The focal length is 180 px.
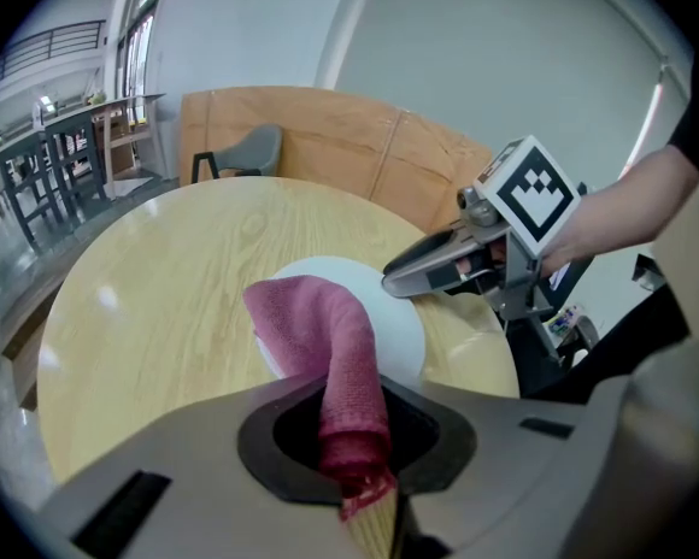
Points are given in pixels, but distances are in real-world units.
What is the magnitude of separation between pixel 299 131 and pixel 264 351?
3.365ft

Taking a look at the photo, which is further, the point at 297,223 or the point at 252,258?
the point at 297,223

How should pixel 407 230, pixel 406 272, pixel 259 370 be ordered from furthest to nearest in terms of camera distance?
pixel 407 230, pixel 406 272, pixel 259 370

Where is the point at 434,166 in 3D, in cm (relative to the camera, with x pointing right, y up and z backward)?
(36.8, 48.7, -66.9)

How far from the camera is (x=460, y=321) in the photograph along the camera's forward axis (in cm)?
22.9

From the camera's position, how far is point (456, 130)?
0.555m

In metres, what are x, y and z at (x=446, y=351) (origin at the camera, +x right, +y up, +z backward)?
(0.111, -0.083, -0.187)

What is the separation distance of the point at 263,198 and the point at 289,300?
26.0 centimetres

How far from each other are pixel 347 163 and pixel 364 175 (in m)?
0.101

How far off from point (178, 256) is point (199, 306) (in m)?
0.081

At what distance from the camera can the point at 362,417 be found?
0.062 metres

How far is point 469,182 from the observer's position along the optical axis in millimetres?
646

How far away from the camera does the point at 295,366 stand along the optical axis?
0.111 m

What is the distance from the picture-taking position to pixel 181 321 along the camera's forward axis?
0.121 m

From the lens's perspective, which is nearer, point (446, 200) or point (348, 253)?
point (348, 253)

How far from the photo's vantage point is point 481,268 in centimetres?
14.7

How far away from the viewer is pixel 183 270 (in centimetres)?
15.2

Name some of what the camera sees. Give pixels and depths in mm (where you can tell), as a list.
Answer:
- plate [391, 323]: 181 mm
- cloth [329, 348]
